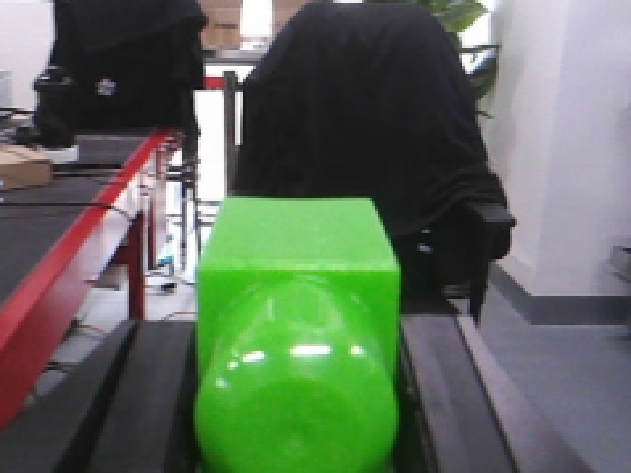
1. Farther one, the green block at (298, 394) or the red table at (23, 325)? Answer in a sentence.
The red table sits farther back.
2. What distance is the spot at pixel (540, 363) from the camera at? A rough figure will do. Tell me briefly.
Roughly 2.3 m.
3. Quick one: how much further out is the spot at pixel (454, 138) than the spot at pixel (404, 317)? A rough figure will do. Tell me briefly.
About 1.5 m.
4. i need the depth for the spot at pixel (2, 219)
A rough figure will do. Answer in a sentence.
That's 1.1 m.
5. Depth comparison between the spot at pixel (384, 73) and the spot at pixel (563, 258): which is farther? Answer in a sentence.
It's the spot at pixel (563, 258).
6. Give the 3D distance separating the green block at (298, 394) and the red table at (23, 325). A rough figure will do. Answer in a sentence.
I get 0.8 m.
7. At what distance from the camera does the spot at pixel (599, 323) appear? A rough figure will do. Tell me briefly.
Roughly 2.6 m.
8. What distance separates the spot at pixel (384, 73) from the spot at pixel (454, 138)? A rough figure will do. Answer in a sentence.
The distance is about 0.2 m.
